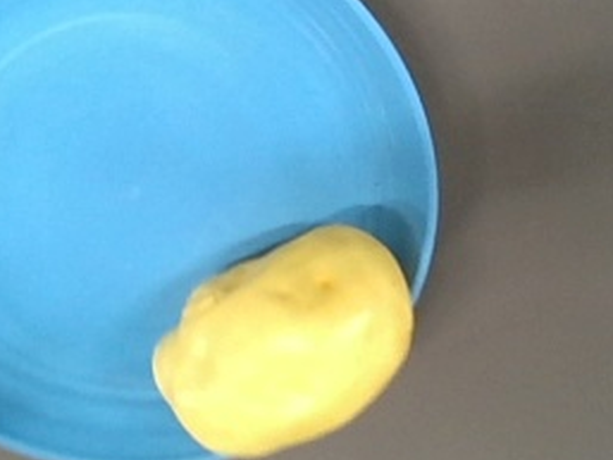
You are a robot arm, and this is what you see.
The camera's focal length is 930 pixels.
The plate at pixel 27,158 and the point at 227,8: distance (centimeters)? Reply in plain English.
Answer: Estimated: 8.4 centimetres.
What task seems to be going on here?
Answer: Possibly picking up or placing an object
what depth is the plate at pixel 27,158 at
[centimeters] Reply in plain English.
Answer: It's about 30.8 centimetres away.
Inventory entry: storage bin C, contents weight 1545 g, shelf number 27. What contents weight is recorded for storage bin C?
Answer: The recorded contents weight is 1545 g.
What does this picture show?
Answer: A lumpy yellow object rests over the edge of a round blue dish on a plain grey-brown surface.
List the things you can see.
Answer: Blue dish, lumpy yellow object, grey-brown surface
